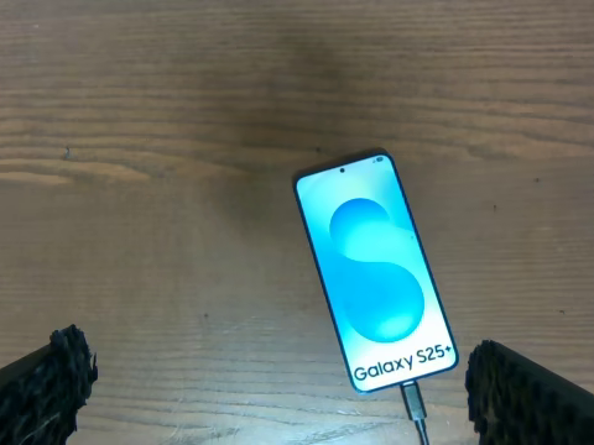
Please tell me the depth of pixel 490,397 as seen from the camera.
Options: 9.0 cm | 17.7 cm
9.0 cm
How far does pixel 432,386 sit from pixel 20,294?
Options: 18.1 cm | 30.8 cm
30.8 cm
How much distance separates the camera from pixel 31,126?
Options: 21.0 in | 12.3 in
12.3 in
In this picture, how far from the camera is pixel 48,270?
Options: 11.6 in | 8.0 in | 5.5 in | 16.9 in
11.6 in
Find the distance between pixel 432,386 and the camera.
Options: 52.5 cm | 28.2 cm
28.2 cm
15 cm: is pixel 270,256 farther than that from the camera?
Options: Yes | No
Yes
